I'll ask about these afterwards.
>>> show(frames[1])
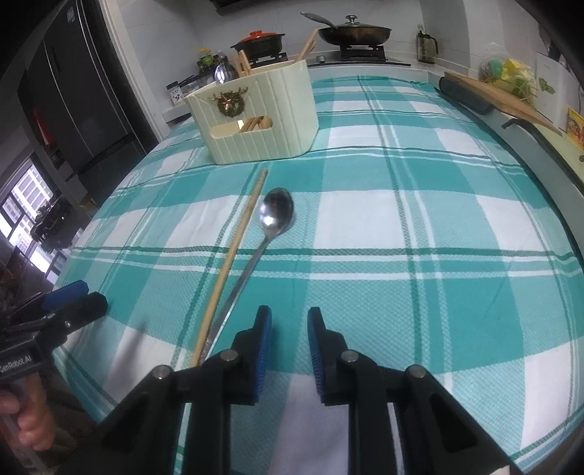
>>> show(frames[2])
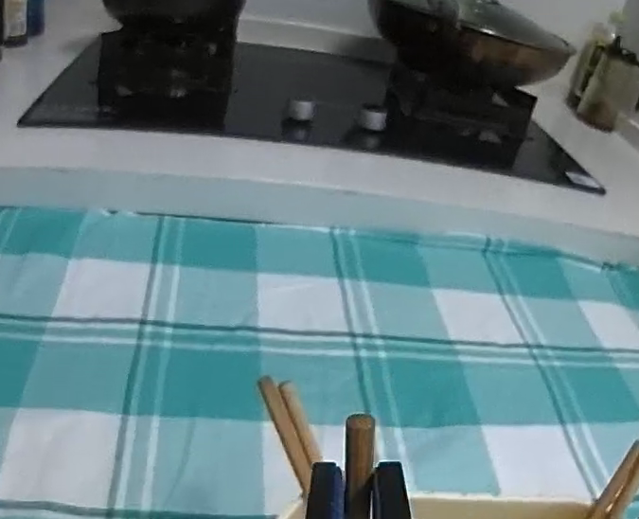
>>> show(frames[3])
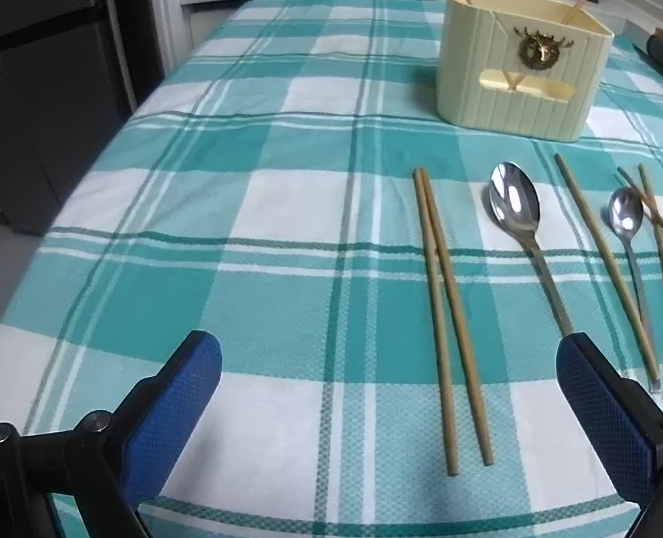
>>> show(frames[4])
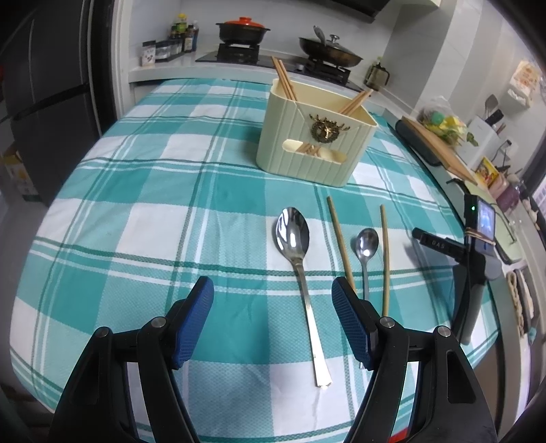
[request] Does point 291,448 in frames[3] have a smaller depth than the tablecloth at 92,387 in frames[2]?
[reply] yes
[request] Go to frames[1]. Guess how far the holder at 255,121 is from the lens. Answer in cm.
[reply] 25.2
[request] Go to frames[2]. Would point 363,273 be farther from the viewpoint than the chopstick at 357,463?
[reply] yes
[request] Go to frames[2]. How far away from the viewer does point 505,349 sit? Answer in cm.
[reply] 50.1
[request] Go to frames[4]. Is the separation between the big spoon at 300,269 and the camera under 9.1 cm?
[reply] no
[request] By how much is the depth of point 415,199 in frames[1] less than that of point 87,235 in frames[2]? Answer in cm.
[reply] 33.3
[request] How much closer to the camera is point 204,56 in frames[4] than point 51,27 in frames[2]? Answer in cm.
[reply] 29.2
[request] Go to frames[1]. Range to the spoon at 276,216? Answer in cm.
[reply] 19.4
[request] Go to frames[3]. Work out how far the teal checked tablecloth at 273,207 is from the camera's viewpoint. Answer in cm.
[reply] 29.0
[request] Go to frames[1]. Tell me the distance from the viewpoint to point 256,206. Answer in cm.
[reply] 22.9
